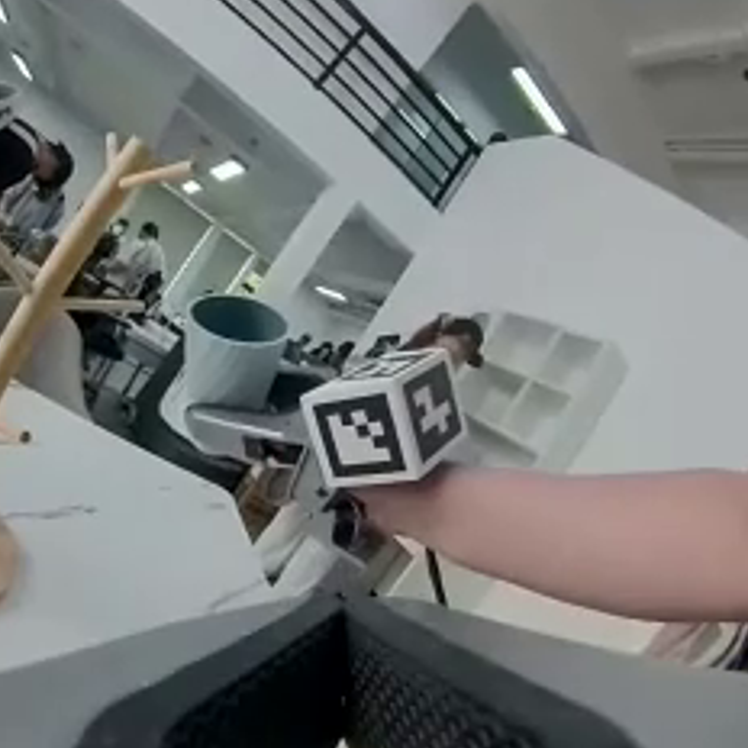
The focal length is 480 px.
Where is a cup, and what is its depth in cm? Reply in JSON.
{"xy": [240, 346], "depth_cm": 34.7}
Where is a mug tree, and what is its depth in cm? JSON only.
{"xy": [27, 346], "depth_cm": 29.9}
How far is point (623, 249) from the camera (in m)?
2.541
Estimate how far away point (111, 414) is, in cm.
298.8
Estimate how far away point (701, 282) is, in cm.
210.0
